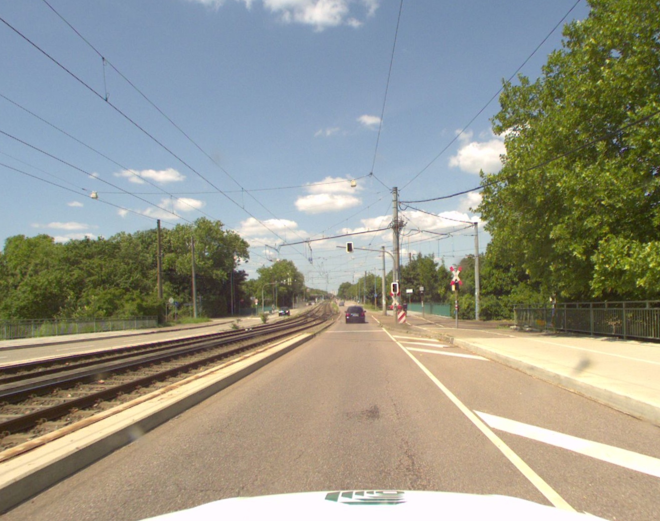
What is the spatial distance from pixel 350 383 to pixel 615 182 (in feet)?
35.0

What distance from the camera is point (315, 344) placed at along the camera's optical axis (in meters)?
20.9

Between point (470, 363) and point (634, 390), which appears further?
point (470, 363)

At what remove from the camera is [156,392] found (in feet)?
26.2

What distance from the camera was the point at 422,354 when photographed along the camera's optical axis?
15.5 m

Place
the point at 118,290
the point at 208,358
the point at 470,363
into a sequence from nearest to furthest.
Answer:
the point at 470,363 < the point at 208,358 < the point at 118,290

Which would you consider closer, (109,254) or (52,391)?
(52,391)

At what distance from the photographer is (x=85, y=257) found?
5652cm

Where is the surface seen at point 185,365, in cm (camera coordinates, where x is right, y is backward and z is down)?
(-376, -1275, 274)

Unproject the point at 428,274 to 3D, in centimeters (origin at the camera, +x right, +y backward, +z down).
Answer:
(1150, -5588, 167)

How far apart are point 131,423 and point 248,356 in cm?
807

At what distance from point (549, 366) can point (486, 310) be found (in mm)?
31450

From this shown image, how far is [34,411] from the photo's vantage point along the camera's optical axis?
7.23 m

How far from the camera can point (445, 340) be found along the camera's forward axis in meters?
21.6

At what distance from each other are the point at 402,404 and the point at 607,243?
9.58m

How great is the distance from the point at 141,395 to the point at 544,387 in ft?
23.0

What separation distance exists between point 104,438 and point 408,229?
34500mm

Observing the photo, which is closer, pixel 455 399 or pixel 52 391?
pixel 455 399

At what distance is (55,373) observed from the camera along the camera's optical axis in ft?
37.9

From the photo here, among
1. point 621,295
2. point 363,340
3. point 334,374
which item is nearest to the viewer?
point 334,374

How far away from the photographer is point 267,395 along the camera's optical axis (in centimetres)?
852

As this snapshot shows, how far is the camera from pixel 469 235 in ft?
138

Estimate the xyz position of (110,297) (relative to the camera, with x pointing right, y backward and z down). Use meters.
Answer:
(-20.69, -47.49, 3.64)
